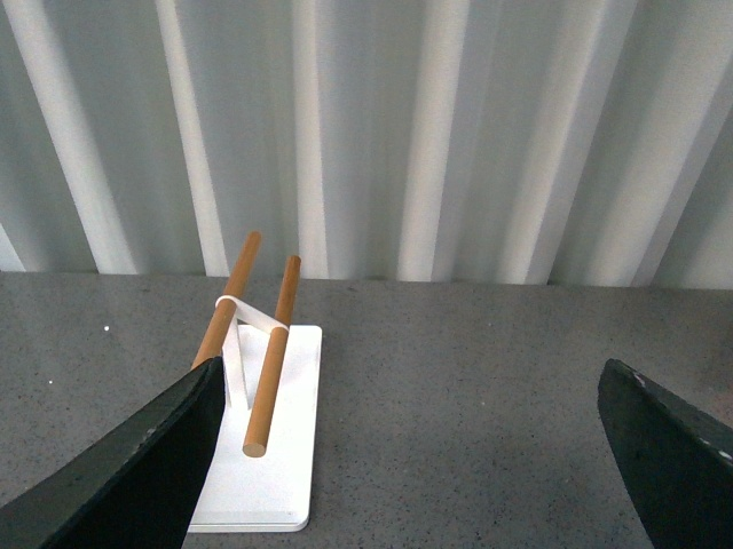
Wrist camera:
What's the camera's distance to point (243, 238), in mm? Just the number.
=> 648
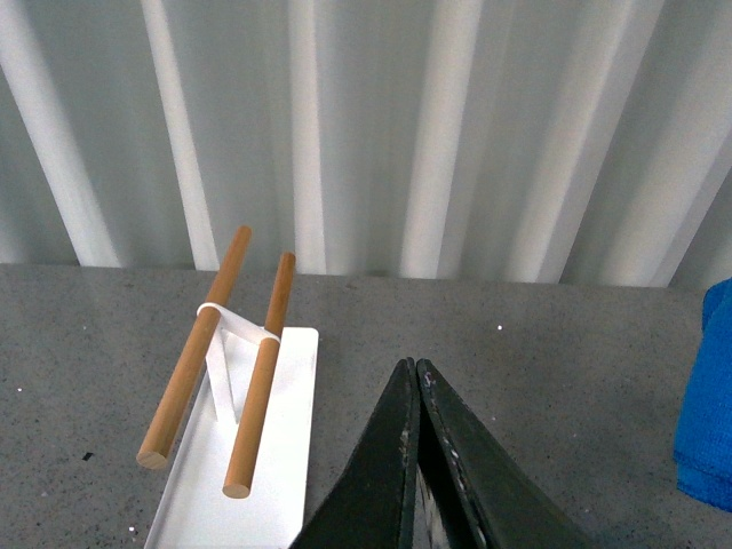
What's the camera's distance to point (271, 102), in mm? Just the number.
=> 529
